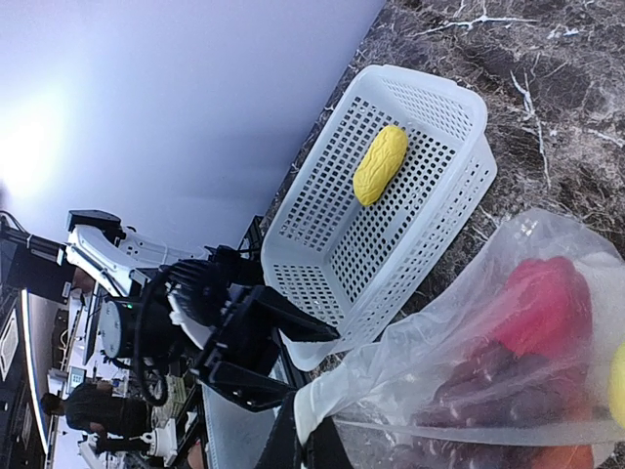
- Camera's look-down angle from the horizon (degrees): 30
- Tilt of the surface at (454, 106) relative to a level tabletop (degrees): 76
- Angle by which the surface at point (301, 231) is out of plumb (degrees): 18
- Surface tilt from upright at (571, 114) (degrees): 90
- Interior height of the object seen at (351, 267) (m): 0.099
